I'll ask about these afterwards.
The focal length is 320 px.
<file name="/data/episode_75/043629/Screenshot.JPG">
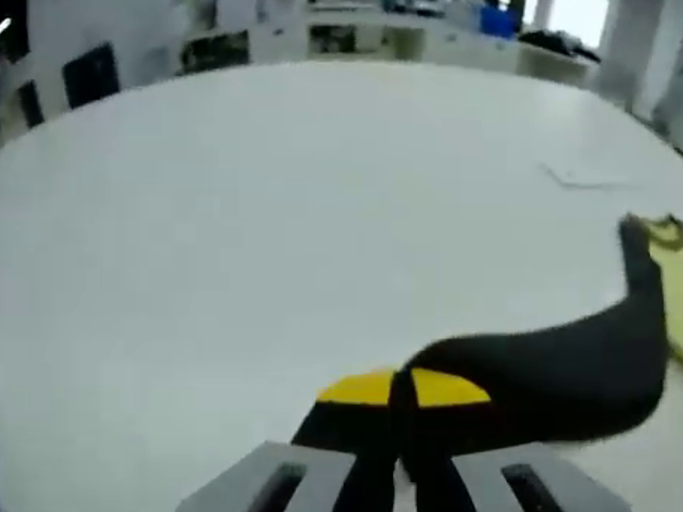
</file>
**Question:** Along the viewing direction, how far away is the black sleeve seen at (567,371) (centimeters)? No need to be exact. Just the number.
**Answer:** 16

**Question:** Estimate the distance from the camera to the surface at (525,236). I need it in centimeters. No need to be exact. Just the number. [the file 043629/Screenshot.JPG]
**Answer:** 27

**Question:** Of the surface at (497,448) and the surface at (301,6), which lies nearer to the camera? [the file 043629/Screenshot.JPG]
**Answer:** surface at (497,448)

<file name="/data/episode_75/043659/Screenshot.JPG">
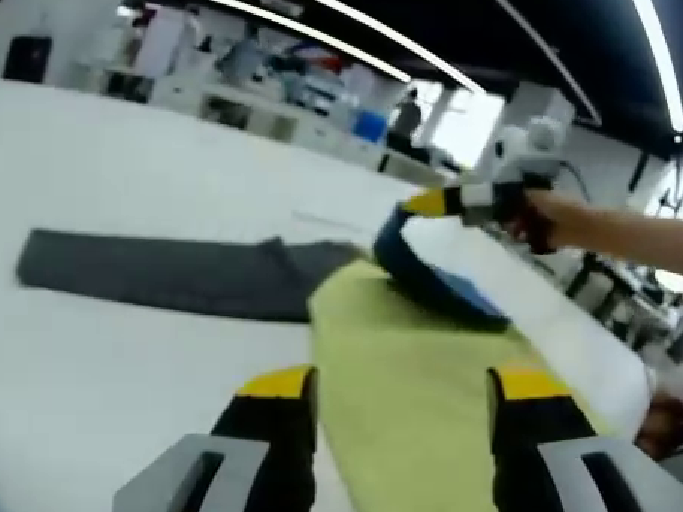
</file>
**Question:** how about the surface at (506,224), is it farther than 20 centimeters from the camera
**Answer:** yep

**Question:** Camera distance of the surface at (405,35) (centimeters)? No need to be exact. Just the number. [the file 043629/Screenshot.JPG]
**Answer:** 203

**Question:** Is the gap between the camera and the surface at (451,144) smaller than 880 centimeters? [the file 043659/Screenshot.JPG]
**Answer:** yep

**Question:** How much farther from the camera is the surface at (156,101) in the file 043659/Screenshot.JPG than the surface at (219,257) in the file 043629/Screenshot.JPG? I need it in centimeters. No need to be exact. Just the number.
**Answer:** 147

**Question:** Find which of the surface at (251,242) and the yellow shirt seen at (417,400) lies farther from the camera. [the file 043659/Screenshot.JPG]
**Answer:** surface at (251,242)

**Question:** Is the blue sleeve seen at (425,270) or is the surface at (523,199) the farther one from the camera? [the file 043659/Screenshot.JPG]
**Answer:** blue sleeve seen at (425,270)

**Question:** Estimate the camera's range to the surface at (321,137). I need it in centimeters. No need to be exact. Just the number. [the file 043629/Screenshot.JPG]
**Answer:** 40

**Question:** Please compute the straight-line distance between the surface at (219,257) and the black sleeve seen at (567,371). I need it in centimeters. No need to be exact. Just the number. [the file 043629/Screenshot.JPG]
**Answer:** 28

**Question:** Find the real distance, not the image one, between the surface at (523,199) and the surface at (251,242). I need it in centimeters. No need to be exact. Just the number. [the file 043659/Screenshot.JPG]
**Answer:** 33

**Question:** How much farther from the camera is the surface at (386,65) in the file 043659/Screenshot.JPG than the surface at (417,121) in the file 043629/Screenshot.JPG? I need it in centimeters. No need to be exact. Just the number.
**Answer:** 524

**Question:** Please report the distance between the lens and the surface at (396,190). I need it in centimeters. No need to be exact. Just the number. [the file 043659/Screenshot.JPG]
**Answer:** 108

